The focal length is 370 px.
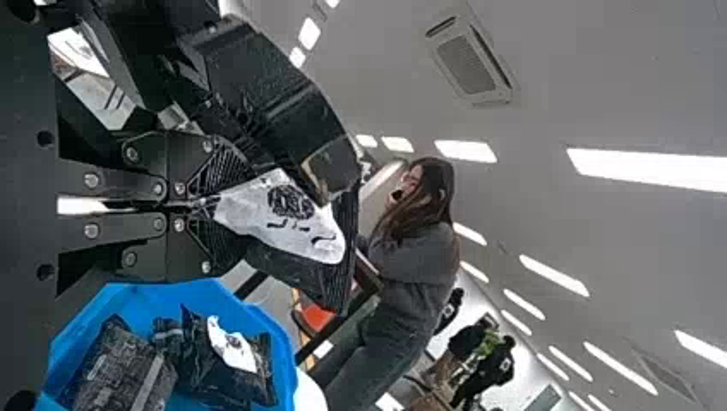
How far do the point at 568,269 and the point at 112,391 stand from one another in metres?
5.128

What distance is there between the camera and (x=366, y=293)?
1.320 m

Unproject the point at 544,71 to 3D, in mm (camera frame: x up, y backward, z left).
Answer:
(958, -2659, -1263)

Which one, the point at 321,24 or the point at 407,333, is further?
the point at 321,24

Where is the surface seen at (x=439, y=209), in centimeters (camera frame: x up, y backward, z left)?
(-2.3, -146.7, -28.0)

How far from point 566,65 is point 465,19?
0.874 metres

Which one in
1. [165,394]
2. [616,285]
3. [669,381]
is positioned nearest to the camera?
[165,394]

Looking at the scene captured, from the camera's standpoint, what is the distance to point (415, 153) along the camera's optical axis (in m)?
5.845

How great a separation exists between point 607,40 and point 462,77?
151.0 cm

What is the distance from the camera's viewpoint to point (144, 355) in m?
0.352

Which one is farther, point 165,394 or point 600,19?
point 600,19

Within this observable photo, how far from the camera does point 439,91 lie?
399.4 cm

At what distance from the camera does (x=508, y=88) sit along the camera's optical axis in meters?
3.066

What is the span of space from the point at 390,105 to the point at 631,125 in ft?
10.905

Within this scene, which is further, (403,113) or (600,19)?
(403,113)

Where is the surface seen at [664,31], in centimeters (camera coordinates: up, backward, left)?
(86.6, -185.1, -148.3)

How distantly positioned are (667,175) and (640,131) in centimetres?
36.1

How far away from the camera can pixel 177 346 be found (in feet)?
1.292

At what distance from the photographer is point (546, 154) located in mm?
3359

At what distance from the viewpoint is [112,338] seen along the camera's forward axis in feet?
1.139

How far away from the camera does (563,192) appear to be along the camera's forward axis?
3559 millimetres

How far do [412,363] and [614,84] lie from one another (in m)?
2.095

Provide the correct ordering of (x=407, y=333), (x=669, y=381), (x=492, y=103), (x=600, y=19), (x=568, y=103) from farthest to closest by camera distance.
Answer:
(x=669, y=381), (x=492, y=103), (x=568, y=103), (x=600, y=19), (x=407, y=333)
